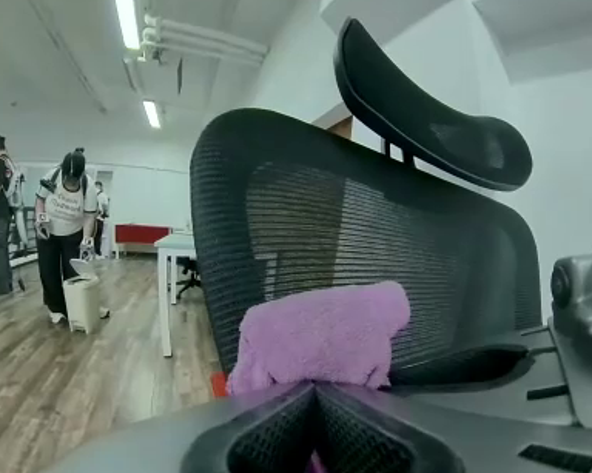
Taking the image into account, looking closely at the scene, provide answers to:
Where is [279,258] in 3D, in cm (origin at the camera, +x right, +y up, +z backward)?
(-1.2, -1.5, -16.5)

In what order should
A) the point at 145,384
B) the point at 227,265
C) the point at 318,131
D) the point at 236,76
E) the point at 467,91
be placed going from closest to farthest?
1. the point at 227,265
2. the point at 318,131
3. the point at 467,91
4. the point at 145,384
5. the point at 236,76

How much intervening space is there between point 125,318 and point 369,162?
264.7 cm

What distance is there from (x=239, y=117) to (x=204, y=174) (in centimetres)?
5.9

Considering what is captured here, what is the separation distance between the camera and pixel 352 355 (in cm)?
10.6

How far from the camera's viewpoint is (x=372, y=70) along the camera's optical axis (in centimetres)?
19.6

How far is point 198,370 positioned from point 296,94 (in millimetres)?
1920

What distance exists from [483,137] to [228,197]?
36.2 centimetres

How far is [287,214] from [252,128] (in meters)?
0.074

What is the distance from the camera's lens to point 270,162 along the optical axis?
17.9 centimetres

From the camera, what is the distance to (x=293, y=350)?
0.350 ft

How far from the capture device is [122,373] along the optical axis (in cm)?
117.3

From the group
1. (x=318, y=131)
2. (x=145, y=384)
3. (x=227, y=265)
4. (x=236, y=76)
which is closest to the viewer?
(x=227, y=265)

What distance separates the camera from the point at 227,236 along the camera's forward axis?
148 mm

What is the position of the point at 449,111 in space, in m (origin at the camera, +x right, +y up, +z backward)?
(0.194, 0.169, -0.257)

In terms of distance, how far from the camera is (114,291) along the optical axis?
2613 mm

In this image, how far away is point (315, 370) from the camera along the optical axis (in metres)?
0.103

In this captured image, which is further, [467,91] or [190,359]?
[190,359]

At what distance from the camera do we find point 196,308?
8.167ft

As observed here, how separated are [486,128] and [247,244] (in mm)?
392

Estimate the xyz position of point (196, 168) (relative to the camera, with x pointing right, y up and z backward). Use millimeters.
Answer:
(-67, 47, -153)

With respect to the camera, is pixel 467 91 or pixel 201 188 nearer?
pixel 201 188

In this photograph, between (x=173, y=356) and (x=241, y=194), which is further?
(x=173, y=356)
